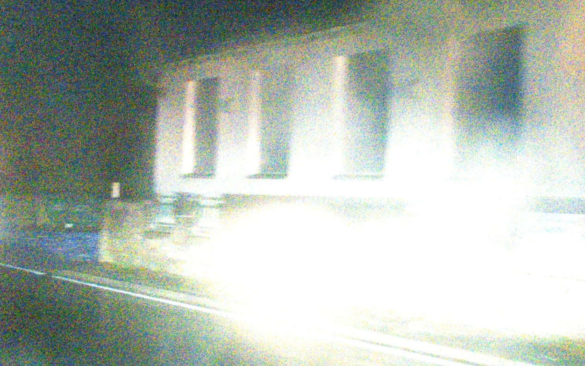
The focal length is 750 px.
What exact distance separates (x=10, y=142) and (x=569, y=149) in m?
29.6

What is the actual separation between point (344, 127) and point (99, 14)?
2397cm

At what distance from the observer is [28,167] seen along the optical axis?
32698 millimetres

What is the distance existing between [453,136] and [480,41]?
125 centimetres

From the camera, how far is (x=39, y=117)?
35158 mm

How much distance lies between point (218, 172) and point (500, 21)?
7080 mm

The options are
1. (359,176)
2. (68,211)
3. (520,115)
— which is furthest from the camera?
(68,211)

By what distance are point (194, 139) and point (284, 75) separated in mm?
3106

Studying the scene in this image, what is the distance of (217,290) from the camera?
11125 millimetres

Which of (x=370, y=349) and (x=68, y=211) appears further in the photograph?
(x=68, y=211)

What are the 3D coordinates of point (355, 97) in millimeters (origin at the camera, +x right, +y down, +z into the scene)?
(993, -1277, 11833)

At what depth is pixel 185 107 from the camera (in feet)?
51.4

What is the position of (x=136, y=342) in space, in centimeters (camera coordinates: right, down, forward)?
(-285, 277, 1399)

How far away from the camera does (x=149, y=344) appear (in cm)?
1406

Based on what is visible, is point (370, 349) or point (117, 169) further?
point (117, 169)

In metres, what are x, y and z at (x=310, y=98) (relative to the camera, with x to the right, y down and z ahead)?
(0.29, -1.33, 12.46)

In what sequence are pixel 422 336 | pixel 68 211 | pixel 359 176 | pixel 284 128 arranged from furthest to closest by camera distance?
pixel 68 211, pixel 284 128, pixel 359 176, pixel 422 336

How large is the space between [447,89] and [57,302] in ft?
85.3

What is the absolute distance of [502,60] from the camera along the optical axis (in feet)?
31.6

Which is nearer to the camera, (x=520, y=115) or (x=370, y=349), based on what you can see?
(x=370, y=349)

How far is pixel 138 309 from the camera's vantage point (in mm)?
14209

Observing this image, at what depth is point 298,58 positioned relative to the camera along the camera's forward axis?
1271 cm

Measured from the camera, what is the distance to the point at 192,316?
41.8 feet
